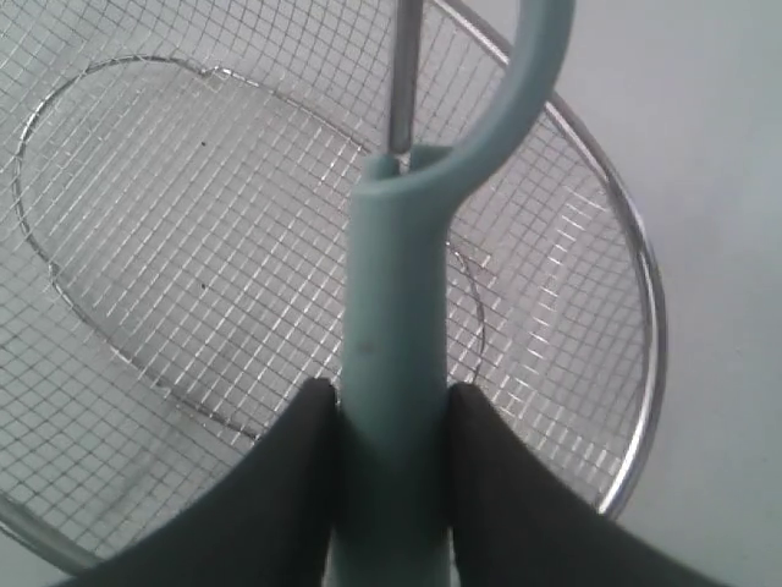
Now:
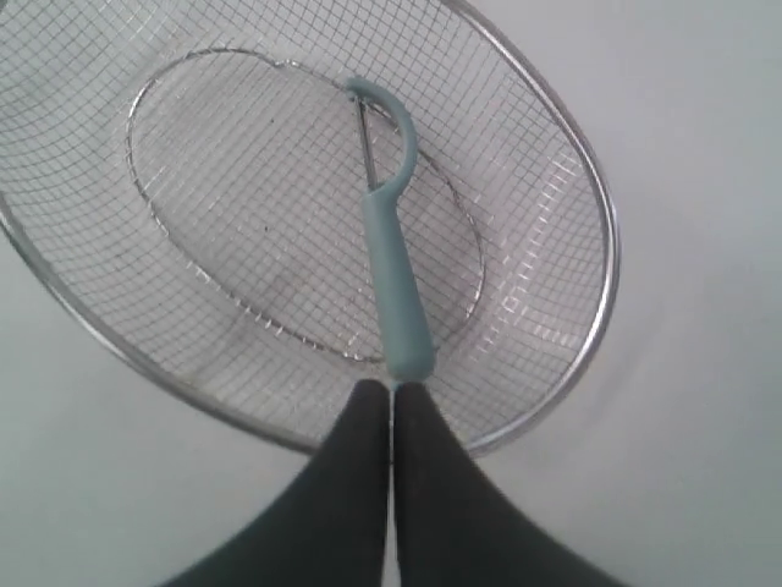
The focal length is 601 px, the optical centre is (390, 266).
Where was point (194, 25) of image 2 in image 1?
[93, 28]
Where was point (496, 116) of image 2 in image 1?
hidden
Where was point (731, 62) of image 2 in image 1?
out of view
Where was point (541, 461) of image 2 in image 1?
hidden
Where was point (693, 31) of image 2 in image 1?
out of view
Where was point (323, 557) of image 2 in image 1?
on the gripper
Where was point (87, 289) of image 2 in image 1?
out of view
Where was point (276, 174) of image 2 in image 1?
[210, 215]
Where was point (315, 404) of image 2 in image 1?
hidden
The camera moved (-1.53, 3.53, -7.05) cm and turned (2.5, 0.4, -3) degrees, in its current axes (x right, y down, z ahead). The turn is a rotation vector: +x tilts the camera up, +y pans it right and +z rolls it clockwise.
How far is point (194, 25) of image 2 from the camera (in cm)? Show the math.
Match in image 1: (93, 28)
Lens distortion: small
Corrected for the turn = (93, 28) rotated by (-2.5, -0.4, 3) degrees = (105, 42)
Parallax in x = 105 - 194 = -89 px
Pixels from centre = 105 - 390 = -285 px
Depth = (focal length * move right - pixels from centre * move ahead) / parallax = (601 * (-1.53) - (-285) * (-7.05)) / (-89) = (-919.53 - 2009.25) / (-89) = -2928.78 / (-89) = 32.9 cm
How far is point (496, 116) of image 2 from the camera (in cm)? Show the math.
Match in image 1: hidden, so can't triangulate
Estimated depth: about 31.7 cm
